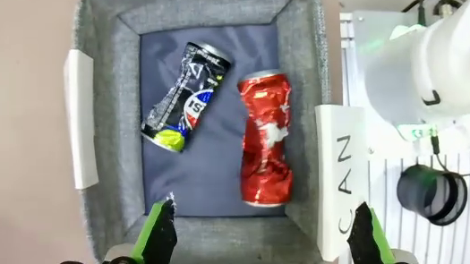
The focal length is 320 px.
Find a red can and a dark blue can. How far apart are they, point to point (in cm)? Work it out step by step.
Red can: at (265, 139), depth ≈ 30.9 cm
Dark blue can: at (182, 96), depth ≈ 32.2 cm
Offset in the image plane ≈ 9.3 cm
Depth offset = 32.2 - 30.9 = 1.3 cm
Total distance = √(offset in the image plane² + depth offset²) = √(9.3² + 1.3²) = 9.4 cm
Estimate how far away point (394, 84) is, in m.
0.407
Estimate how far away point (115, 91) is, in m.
0.342
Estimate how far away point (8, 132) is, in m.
0.381
